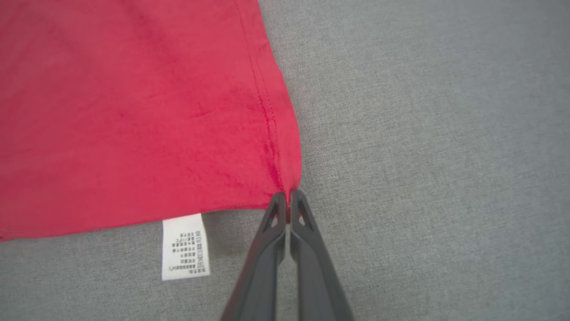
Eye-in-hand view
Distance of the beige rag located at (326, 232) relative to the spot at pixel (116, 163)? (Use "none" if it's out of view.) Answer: none
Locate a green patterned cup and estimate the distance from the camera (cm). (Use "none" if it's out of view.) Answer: none
